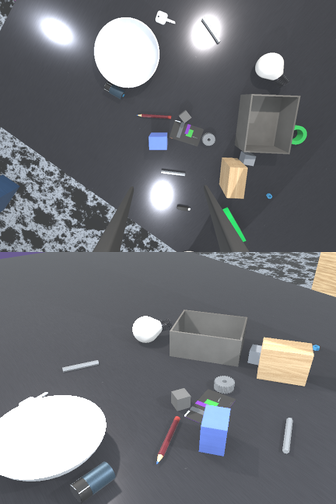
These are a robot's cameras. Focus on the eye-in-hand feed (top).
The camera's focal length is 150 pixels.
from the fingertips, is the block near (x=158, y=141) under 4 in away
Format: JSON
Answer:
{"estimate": false}
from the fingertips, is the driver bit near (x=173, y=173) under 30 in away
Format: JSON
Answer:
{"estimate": true}
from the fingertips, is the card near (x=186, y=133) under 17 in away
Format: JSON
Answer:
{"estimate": true}
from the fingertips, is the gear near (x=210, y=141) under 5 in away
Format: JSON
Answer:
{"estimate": false}
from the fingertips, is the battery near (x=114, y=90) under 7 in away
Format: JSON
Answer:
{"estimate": false}
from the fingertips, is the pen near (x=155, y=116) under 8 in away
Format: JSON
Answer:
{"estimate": false}
